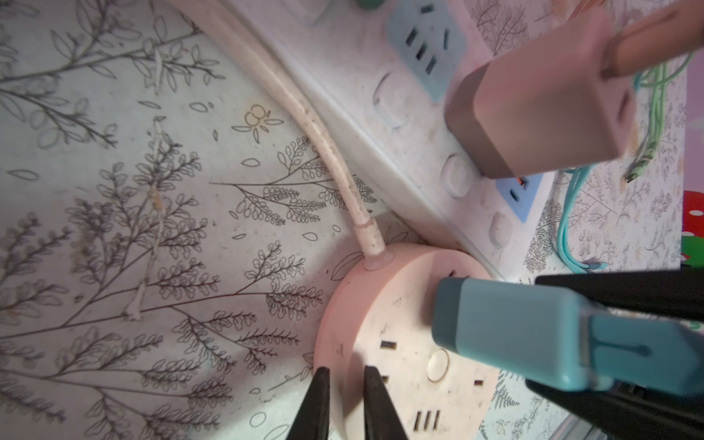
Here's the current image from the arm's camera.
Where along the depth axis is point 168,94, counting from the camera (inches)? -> 3.4 inches
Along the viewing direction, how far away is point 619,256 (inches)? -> 12.1 inches
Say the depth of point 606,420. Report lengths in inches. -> 2.6 inches
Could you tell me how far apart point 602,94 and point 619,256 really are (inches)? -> 13.6 inches
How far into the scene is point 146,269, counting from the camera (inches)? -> 3.3 inches
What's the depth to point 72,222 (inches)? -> 3.0 inches
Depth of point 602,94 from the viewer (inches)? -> 3.0 inches
